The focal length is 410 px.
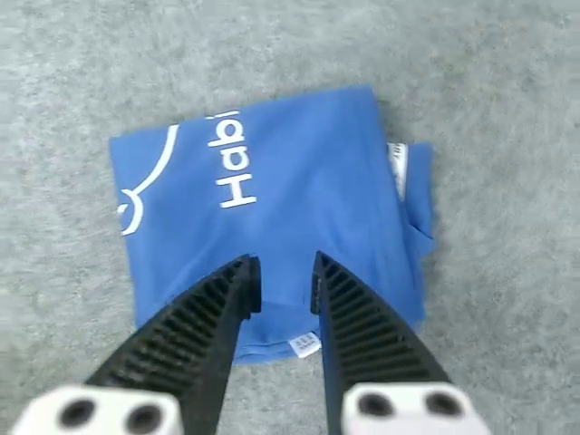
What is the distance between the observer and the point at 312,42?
24.6 cm

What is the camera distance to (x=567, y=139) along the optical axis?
0.247m

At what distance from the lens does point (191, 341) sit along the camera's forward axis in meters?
0.095

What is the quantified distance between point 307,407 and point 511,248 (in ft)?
0.514

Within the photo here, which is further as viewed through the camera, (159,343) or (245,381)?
(245,381)

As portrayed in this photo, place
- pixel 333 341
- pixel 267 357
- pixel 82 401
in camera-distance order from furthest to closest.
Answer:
pixel 267 357 > pixel 333 341 > pixel 82 401

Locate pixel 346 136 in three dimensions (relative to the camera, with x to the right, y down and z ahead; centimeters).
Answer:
(3.4, -4.2, 22.5)

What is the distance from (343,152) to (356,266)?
0.206 feet

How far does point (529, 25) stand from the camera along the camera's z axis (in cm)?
24.4

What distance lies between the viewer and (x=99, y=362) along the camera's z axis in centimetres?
25.3

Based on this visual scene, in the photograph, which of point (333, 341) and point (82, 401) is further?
point (333, 341)

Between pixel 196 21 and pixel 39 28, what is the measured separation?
9.5cm

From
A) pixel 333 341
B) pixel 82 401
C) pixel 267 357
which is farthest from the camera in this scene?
pixel 267 357

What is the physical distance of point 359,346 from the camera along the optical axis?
0.308 ft

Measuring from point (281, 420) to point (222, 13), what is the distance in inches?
9.80

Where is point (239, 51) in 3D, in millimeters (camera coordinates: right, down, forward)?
(-27, -97, 247)

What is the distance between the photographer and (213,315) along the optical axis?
0.344 feet

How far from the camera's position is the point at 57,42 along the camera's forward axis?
248mm

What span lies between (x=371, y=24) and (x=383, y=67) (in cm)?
2.6

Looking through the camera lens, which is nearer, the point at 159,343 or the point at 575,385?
the point at 159,343

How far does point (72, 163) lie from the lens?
9.81 inches

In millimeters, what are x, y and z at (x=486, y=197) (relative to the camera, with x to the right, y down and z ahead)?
(121, -9, 249)

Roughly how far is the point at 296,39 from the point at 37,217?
0.190 m
